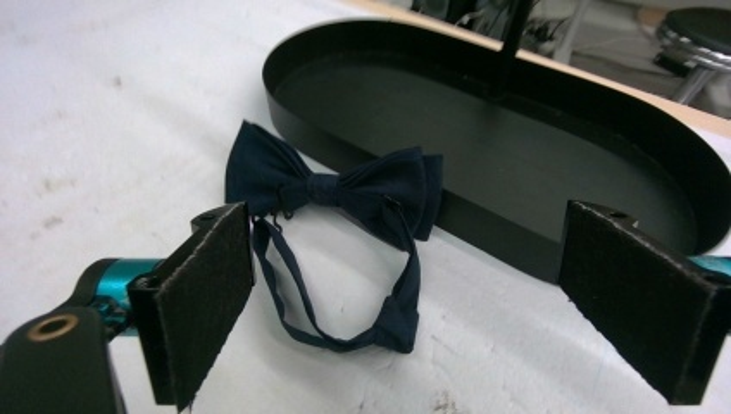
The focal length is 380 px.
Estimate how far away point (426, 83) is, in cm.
30.9
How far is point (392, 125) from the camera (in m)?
0.27
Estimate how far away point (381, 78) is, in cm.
31.2
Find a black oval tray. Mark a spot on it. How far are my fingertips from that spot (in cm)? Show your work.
Where the fingertips would meet: at (394, 228), depth ≈ 11.2 cm
Black oval tray: at (518, 130), depth ≈ 27.1 cm
Ahead = object depth - fingertip depth = 27.1 - 11.2 = 15.9 cm
Right of the fingertips ≈ 10.2 cm
Down from the fingertips ≈ -6.2 cm
Straight-line distance = sqrt(ahead^2 + right^2 + down^2) = sqrt(15.9^2 + 10.2^2 + (-6.2)^2) = 19.9 cm
